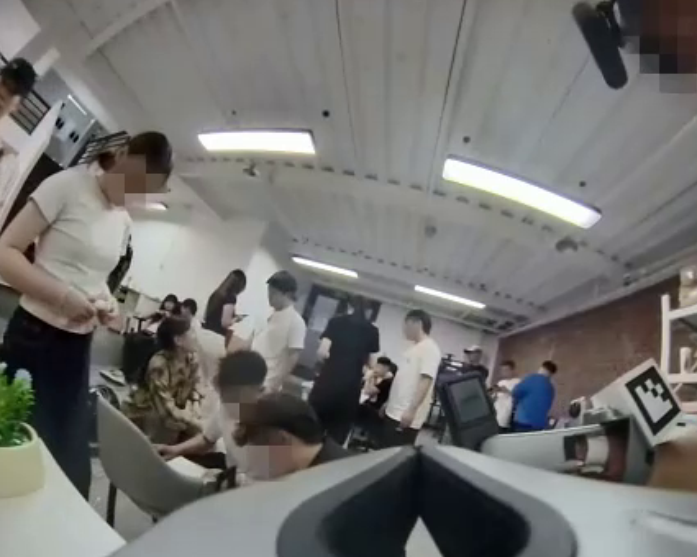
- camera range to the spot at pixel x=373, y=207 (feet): 10.0
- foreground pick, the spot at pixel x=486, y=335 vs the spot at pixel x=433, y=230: spot at pixel x=433, y=230
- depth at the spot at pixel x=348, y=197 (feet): 10.0
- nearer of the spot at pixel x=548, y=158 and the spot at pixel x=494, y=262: spot at pixel x=548, y=158
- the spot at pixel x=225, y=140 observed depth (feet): 6.8
